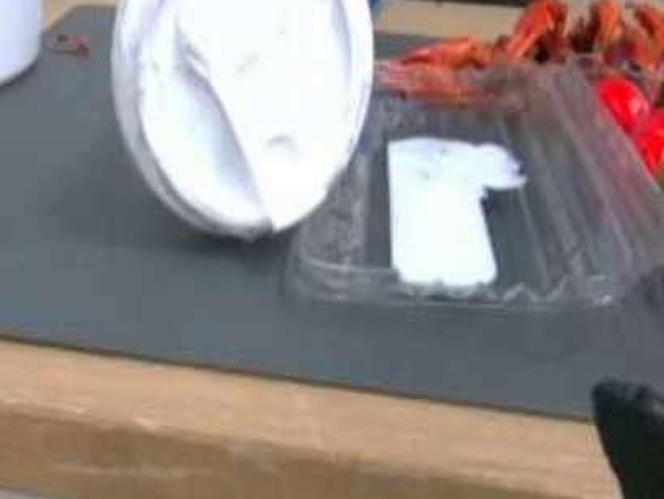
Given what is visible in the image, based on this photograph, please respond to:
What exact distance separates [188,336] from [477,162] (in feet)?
0.547

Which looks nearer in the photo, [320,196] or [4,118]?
[320,196]

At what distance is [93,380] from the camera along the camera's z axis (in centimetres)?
21.1

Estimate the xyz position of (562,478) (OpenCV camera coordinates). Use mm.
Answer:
(56, 43, 206)

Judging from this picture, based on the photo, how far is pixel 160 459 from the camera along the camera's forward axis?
0.201 m

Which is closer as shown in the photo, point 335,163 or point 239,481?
point 239,481

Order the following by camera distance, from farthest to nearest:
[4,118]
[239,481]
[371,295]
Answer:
[4,118] → [371,295] → [239,481]

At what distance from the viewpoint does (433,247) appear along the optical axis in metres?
0.285

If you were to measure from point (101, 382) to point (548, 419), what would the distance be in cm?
12.2

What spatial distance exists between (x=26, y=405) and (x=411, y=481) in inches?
3.96

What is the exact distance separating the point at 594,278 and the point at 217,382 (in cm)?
11.4

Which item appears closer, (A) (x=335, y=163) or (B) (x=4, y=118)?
(A) (x=335, y=163)

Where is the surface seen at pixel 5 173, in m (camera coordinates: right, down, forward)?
(-0.135, -0.024, 0.317)

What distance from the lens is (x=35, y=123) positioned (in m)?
0.368

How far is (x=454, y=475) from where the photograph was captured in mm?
202

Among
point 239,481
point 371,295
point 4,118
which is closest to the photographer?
point 239,481

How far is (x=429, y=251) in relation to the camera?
282 mm

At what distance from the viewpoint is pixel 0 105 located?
385mm

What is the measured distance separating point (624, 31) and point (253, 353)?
0.998 feet

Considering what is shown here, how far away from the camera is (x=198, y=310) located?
246 millimetres

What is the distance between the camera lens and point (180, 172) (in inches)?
10.29

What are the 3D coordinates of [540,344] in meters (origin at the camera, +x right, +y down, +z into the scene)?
(0.061, 0.022, 0.251)

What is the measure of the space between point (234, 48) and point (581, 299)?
11.9cm
